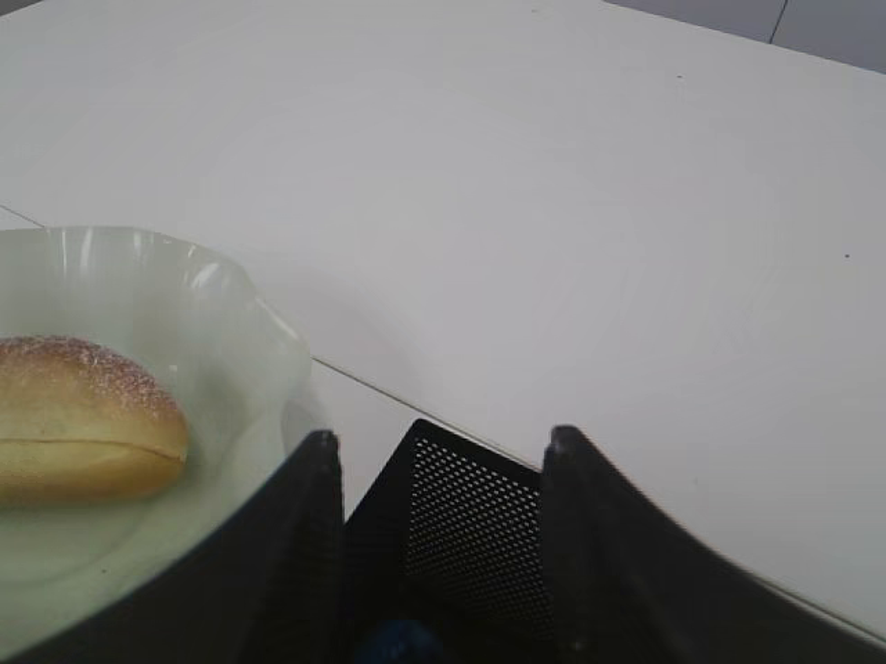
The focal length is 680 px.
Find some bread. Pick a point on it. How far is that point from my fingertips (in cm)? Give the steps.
Where the fingertips would meet: at (439, 449), depth ~ 12.1 cm
Bread: at (93, 432), depth ~ 24.8 cm
Ahead = object depth - fingertip depth = 24.8 - 12.1 = 12.7 cm
Right of the fingertips ~ -12.6 cm
Down from the fingertips ~ 2.0 cm
Total distance = sqrt(ahead**2 + right**2 + down**2) = sqrt(12.7**2 + (-12.6)**2 + 2.0**2) = 18.0 cm
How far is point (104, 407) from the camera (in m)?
0.25
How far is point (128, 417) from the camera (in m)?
0.26
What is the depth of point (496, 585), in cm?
22.9
